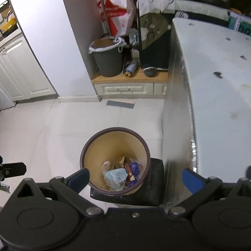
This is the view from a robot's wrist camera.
From the lens, pixel (117, 118) is about 1190 millimetres away.
Pixel (130, 199) lies at roughly 635 millimetres from the camera.
Looking through the camera, the round bin at (95, 140) is about 542 millimetres away.
